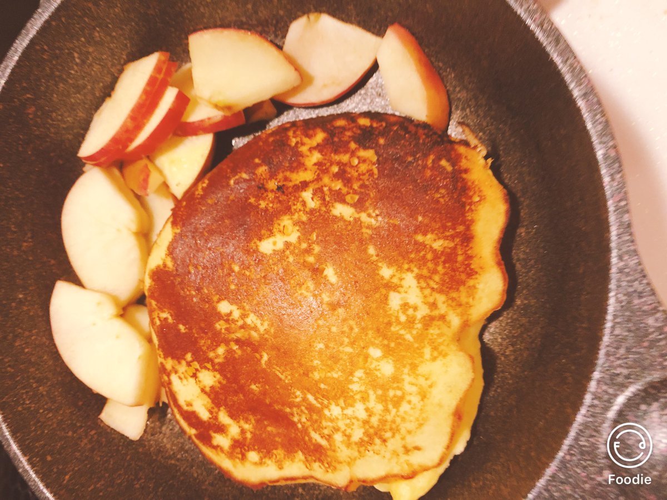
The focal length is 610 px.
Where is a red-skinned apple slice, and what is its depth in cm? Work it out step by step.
Pixel: (126, 109)
Edge pixels: (89, 163), (166, 53)
Span in the image = √((166 - 89)² + (163 - 53)²) = 134 px
True span ≈ 6.3 cm
Distance = focal length · true span / span in the image = 610 · 6.3 / 134 = 28.7 cm
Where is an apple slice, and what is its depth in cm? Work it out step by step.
Pixel: (106, 234)
Edge pixels: (91, 169), (122, 304)
Span in the image = √((122 - 91)² + (304 - 169)²) = 139 px
True span ≈ 6.7 cm
Distance = focal length · true span / span in the image = 610 · 6.7 / 139 = 29.4 cm
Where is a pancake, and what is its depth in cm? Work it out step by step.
Pixel: (330, 303)
Edge pixels: (244, 481), (413, 121)
Span in the image = √((413 - 244)² + (481 - 121)²) = 398 px
True span ≈ 17.7 cm
Distance = focal length · true span / span in the image = 610 · 17.7 / 398 = 27.1 cm
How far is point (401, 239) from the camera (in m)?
0.266
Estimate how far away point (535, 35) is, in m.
0.242
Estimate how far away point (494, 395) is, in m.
0.290
